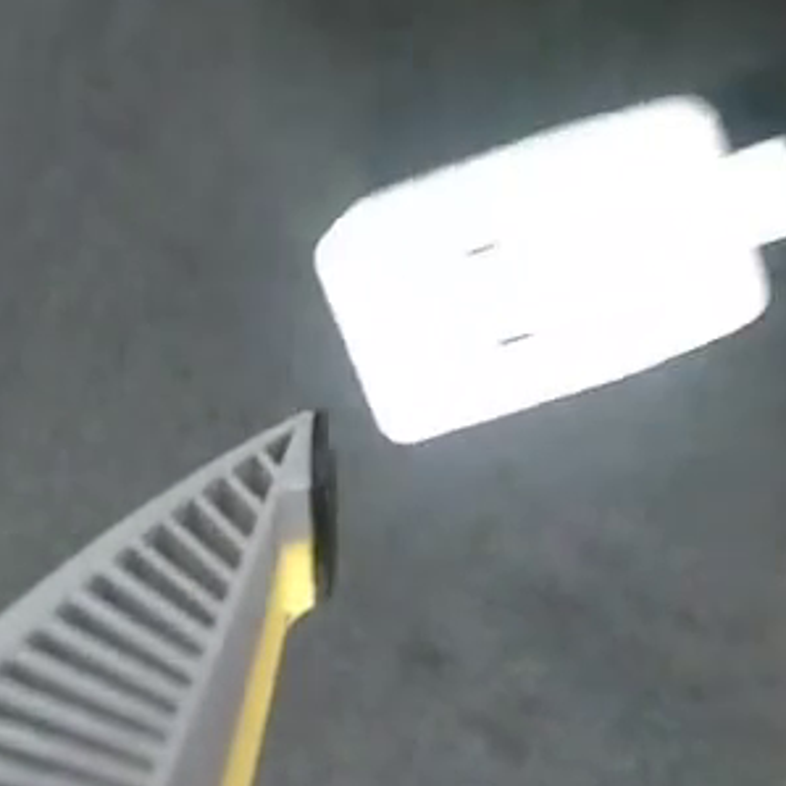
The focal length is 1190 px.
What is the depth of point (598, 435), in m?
0.170
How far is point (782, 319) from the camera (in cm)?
16.1
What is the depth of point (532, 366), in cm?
15.0
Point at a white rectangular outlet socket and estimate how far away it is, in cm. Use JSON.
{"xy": [574, 256], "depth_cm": 14.4}
